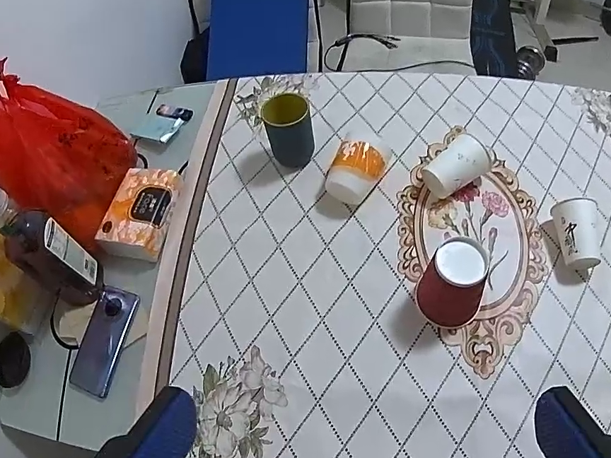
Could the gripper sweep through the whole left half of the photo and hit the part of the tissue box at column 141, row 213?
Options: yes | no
yes
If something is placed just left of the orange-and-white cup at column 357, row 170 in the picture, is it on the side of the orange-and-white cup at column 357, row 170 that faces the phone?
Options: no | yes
yes
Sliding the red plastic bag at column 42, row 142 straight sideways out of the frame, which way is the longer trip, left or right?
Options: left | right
right
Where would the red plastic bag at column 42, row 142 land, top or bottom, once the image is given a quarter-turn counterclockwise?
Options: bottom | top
bottom
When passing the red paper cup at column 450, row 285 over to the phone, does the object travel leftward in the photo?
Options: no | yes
yes
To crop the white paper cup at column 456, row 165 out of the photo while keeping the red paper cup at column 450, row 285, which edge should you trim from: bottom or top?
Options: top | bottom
top
